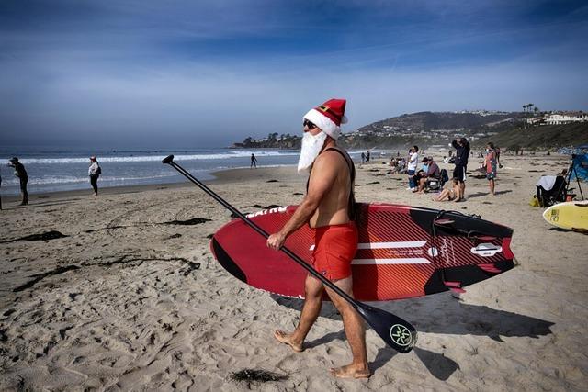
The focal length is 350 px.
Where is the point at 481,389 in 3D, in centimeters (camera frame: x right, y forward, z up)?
(143, 266, -148)

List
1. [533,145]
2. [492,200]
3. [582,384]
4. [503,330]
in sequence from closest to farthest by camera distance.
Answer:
[582,384] → [503,330] → [492,200] → [533,145]

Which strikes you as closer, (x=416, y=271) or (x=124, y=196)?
(x=416, y=271)

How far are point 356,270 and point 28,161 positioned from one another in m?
47.6

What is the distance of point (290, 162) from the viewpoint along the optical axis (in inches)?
1890

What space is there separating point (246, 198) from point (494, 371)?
419 inches

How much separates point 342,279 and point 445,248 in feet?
4.40

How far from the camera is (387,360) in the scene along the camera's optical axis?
307 cm

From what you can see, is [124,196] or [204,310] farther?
[124,196]

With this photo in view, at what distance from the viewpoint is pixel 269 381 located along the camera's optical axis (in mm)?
2754

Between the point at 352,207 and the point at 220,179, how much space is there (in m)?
21.8

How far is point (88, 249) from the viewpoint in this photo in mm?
6414

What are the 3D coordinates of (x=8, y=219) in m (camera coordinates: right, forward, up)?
(-7.67, 9.38, -0.64)

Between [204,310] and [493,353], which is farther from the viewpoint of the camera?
[204,310]

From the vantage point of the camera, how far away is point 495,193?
42.5ft

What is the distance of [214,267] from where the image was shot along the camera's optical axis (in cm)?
532

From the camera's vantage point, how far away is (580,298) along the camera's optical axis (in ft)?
13.6

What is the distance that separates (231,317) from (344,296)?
5.59 ft

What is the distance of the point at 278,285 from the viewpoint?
3.83 metres

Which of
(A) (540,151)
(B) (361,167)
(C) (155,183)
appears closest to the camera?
(C) (155,183)

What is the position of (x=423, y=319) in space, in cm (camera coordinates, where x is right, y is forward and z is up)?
(141, 381, -135)

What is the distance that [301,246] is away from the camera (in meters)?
3.87

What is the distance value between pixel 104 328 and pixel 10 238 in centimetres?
548
